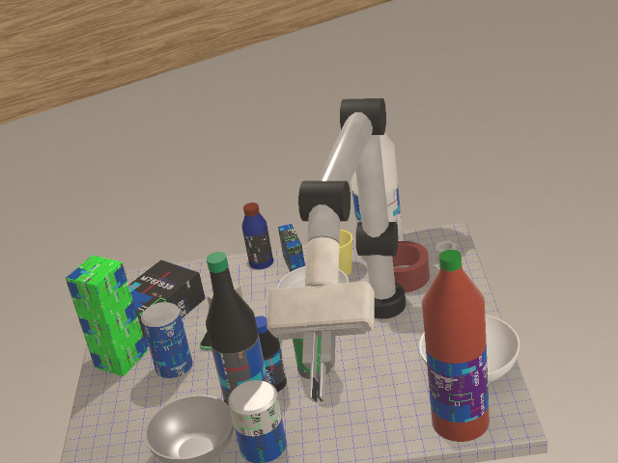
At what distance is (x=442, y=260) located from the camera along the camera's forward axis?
1301 mm

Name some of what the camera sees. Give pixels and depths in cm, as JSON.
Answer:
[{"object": "box", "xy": [291, 247], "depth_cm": 181.5}, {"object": "bottle", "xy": [256, 237], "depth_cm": 185.6}]

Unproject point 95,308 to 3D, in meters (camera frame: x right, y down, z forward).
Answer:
(-0.359, 0.129, 1.599)

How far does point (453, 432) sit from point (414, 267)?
0.397 m

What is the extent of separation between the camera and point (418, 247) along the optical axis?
1.803 metres

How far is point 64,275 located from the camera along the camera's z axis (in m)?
3.574

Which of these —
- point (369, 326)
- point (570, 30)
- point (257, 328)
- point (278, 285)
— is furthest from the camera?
point (570, 30)

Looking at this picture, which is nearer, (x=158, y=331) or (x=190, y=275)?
(x=158, y=331)

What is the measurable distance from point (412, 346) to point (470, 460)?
0.850 ft

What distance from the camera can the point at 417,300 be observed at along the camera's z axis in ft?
5.724

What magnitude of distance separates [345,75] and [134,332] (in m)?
3.297

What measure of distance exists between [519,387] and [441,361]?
0.224 meters

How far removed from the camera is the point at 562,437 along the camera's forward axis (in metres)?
2.570

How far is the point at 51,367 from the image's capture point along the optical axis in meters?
3.114

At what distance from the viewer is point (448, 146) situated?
4031 millimetres

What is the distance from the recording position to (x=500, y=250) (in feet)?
10.961

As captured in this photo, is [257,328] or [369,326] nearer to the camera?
[369,326]

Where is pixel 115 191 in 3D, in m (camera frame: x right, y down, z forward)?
(-0.828, -0.171, 4.079)
